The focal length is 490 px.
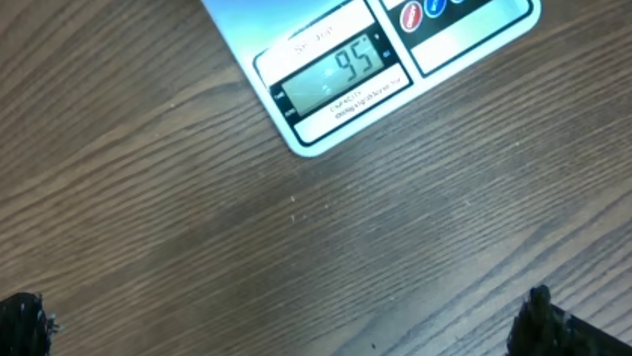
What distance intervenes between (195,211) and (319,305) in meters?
0.09

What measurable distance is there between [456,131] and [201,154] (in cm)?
14.5

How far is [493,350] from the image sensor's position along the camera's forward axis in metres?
0.29

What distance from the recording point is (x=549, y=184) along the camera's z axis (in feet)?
0.92

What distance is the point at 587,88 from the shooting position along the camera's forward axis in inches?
10.82

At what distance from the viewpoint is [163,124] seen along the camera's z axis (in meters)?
0.28

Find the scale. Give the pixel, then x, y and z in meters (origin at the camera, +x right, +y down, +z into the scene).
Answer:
[436,44], at (0.063, -0.070, 0.257)

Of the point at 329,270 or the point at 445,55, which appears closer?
the point at 445,55

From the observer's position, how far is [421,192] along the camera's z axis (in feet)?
0.92

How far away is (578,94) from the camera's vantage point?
27.5 cm

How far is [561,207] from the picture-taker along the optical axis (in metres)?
0.28

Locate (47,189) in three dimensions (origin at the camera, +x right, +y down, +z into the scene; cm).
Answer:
(-16.0, 0.7, 28.2)

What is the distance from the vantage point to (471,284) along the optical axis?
0.936ft

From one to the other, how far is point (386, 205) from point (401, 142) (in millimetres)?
37

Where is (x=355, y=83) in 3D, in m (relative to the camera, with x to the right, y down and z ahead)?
(0.020, -0.050, 0.259)

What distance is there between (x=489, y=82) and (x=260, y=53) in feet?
0.42

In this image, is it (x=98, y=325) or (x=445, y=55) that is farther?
(x=98, y=325)
